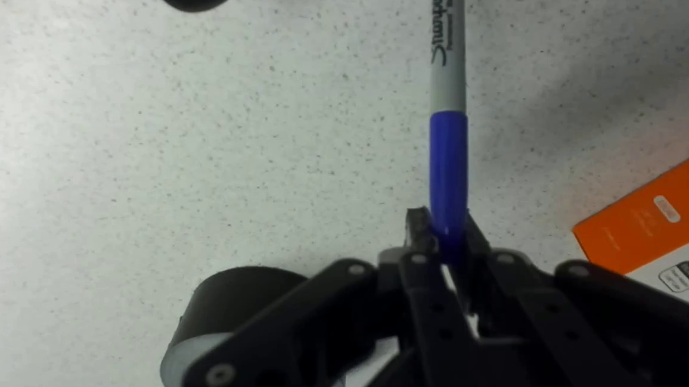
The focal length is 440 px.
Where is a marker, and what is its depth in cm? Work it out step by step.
Position in the image: (447, 43)
Opposite edges: (431, 116), (466, 116)
Size in pixels = 466 - 431 = 35 px
Physical size ≈ 1.2 cm
Depth = focal length × physical size / size in pixels = 440 × 1.2 / 35 = 15.1 cm
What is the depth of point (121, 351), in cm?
34.5
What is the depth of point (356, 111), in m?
0.21
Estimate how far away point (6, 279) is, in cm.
30.2
